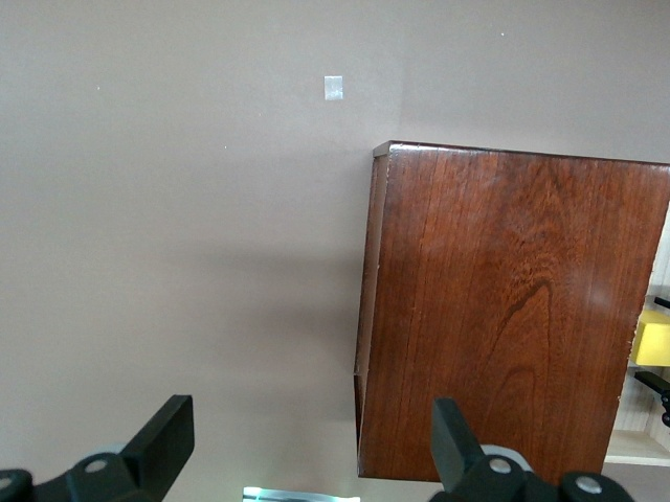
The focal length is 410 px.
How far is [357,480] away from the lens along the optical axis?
2.178ft

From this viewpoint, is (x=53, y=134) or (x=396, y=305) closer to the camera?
(x=396, y=305)

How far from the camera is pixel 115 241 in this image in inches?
22.92

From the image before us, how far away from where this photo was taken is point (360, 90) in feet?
1.768

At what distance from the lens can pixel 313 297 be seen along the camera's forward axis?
0.598m

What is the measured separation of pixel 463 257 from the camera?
0.371 m

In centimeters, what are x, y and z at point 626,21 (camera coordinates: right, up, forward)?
(37.1, 30.2, 52.0)

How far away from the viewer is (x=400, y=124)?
1.798ft

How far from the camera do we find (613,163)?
0.354 m

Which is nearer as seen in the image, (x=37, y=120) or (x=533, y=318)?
(x=533, y=318)

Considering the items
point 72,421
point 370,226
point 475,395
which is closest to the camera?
point 475,395

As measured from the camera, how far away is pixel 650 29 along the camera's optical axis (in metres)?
0.522

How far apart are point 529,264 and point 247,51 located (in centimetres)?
43.3

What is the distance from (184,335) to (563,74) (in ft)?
2.122

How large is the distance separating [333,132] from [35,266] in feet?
1.564

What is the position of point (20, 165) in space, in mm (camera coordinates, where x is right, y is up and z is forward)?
(-442, 125, 560)

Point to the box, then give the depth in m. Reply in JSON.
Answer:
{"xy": [504, 302], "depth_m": 0.381}

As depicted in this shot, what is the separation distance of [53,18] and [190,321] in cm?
44.0
